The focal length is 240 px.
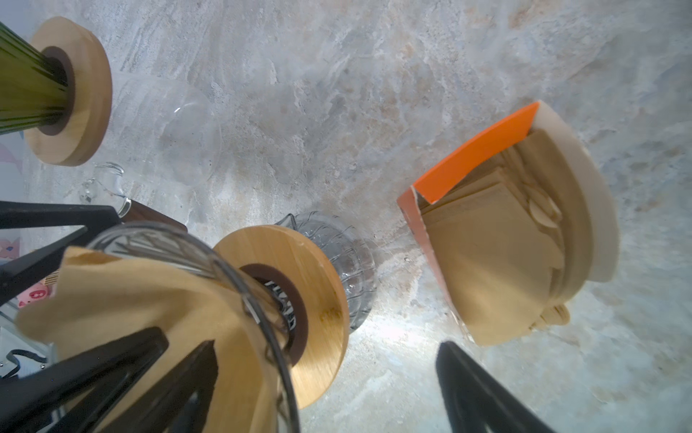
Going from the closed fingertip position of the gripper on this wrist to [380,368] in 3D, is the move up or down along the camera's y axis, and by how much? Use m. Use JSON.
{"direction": "down", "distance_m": 0.083}

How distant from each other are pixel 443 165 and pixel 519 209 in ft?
0.150

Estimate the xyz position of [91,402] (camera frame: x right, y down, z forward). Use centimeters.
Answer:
(-8.6, 6.4, 8.9)

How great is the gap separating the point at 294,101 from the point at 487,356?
0.905ft

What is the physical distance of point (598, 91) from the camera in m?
0.169

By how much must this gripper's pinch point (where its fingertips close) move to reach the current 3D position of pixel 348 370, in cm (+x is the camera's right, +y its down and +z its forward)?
(2.1, 9.0, 14.2)

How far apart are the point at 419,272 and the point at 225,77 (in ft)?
0.934

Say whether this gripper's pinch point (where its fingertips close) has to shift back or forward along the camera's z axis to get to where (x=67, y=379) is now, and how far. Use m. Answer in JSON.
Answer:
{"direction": "back", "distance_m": 0.017}

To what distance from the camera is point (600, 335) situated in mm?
172

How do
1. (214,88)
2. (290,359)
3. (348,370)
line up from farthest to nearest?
(214,88) → (348,370) → (290,359)

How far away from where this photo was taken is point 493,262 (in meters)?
0.144

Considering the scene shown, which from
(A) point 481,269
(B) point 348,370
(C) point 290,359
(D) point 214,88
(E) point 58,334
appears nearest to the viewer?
(E) point 58,334

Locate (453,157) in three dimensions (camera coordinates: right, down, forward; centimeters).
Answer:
(5.1, -2.2, 9.7)

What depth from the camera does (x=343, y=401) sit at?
23.9cm

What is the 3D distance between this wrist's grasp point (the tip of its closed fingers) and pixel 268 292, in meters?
0.054

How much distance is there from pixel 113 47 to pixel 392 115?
1.336 ft

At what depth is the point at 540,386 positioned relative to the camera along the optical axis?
0.604 feet

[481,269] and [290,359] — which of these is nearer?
[290,359]

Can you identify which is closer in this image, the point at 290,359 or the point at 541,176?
the point at 541,176

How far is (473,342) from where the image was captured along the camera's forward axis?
19.8 cm

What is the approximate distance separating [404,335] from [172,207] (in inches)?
11.96

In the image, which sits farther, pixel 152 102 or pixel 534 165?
pixel 152 102

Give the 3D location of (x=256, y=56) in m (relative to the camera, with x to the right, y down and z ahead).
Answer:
(-0.077, -0.162, 0.263)

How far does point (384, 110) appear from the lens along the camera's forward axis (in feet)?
0.718

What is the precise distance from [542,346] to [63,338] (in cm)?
28.0

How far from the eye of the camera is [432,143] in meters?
0.206

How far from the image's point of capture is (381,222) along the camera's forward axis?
22.2 centimetres
